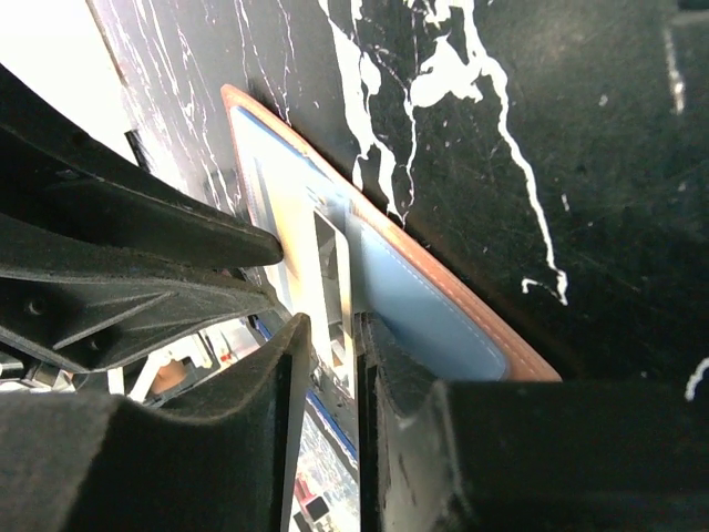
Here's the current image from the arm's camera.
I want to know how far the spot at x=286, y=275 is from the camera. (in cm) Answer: That's 19.1 centimetres.
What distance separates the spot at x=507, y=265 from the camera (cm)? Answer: I'd estimate 8.8 centimetres.
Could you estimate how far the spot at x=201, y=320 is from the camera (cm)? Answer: Around 17.3 centimetres.
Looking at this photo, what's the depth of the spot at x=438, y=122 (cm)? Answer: Approximately 8.7 centimetres.
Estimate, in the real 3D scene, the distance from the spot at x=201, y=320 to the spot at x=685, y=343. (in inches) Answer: That's roughly 6.1 inches.
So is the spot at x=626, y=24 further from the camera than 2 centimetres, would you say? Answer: Yes
